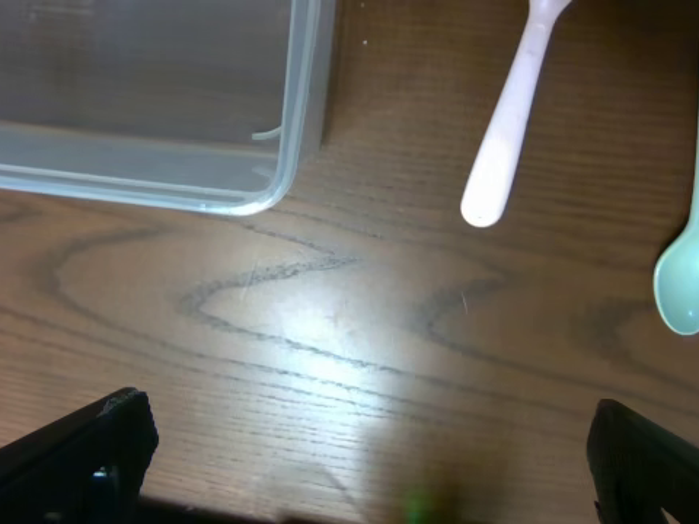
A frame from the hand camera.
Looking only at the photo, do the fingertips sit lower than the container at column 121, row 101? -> Yes.
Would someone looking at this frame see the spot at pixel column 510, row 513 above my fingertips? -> No.
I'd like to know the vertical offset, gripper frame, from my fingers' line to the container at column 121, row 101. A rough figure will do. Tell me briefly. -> You need 0.04m up.
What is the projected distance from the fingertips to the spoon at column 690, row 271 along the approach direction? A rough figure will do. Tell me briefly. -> Around 0.14m forward.
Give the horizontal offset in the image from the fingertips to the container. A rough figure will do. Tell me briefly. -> My estimate is 0.13m left.
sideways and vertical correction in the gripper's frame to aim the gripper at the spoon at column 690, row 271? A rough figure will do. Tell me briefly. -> It's 0.16m right and 0.03m down in the gripper's frame.
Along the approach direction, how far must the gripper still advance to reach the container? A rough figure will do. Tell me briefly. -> Something like 0.19m.
